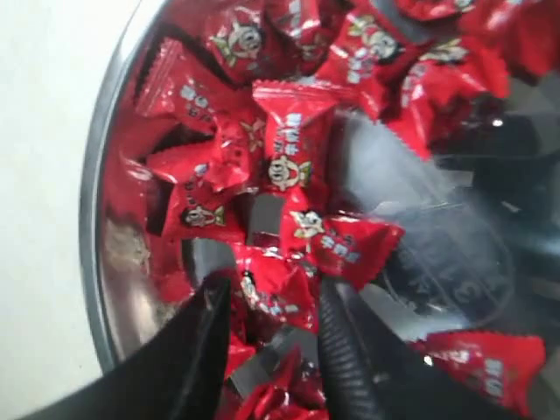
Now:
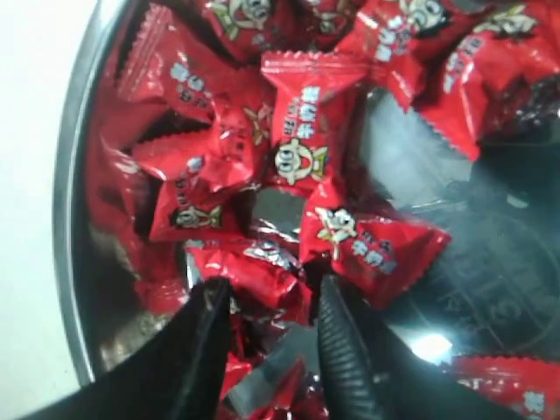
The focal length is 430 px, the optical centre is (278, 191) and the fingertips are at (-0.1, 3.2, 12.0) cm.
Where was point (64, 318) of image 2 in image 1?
[88, 311]
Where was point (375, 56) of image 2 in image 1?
[347, 79]
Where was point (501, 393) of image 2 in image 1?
[467, 362]
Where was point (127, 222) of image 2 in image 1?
[141, 223]
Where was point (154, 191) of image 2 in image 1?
[165, 194]
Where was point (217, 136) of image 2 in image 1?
[219, 146]
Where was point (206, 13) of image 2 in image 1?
[210, 46]
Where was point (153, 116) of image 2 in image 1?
[165, 130]
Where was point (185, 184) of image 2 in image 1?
[193, 186]
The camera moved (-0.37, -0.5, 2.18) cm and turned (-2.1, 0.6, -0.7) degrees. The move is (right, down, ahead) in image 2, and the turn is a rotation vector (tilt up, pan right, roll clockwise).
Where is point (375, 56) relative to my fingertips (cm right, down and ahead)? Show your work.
Match in image 1: (347, 79)
Lens distortion: small
Corrected for the turn = (347, 79) rotated by (2.1, -0.6, 0.7) degrees = (345, 63)
Disparity in x = 345 - 375 = -30 px
Pixels from centre = 345 - 278 = 67 px
Depth = (focal length * move right - pixels from centre * move ahead) / disparity = (430 * (-0.37) - 67 * 2.18) / (-30) = (-159.1 - 146.06) / (-30) = -305.16 / (-30) = 10.2 cm
Right of the camera = (x - centre x) * depth / focal length = (375 - 278) * 10.2 / 430 = 2.3 cm
Down from the camera = (y - centre y) * depth / focal length = (56 - 191) * 10.2 / 430 = -3.2 cm
Offset = (right, down, depth) - fingertips = (2.3, -3.2, 10.2) - (-0.1, 3.2, 12.0) = (2.4, -6.4, -1.8) cm
Between the fingers? no
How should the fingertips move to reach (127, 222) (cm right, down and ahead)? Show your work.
Match in image 1: (141, 223)
Lens distortion: small
Corrected for the turn = (141, 223) rotated by (2.1, -0.6, 0.7) degrees = (136, 206)
Disparity in y = 206 - 222 = -16 px
Pixels from centre = 206 - 191 = 15 px
Depth = (focal length * move down - pixels from centre * move ahead) / disparity = (430 * (-0.5) - 15 * 2.18) / (-16) = (-215 - 32.7) / (-16) = -247.7 / (-16) = 15.5 cm
Right of the camera = (x - centre x) * depth / focal length = (127 - 278) * 15.5 / 430 = -5.4 cm
Down from the camera = (y - centre y) * depth / focal length = (222 - 191) * 15.5 / 430 = 1.1 cm
Offset = (right, down, depth) - fingertips = (-5.4, 1.1, 15.5) - (-0.1, 3.2, 12.0) = (-5.3, -2.1, 3.5) cm
Between the fingers? no
